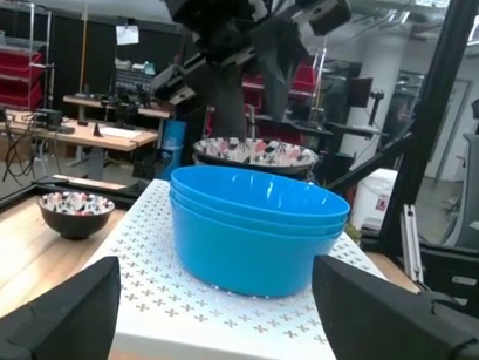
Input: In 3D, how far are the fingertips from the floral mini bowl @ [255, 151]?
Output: Roughly 27.6 cm.
